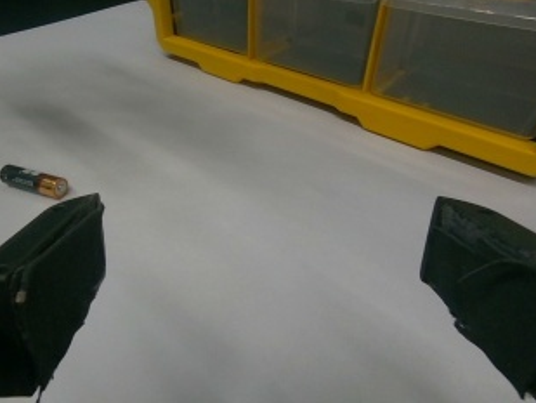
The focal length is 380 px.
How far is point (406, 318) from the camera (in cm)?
17.6
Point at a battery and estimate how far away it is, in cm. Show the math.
Position in the image: (35, 179)
Opposite edges: (0, 173), (69, 191)
Apparent span = √((69 - 0)² + (191 - 173)²) = 71 px
Real span ≈ 5.1 cm
Depth = focal length × real span / apparent span = 380 × 5.1 / 71 = 27.3 cm
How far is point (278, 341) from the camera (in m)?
0.170
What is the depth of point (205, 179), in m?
0.263
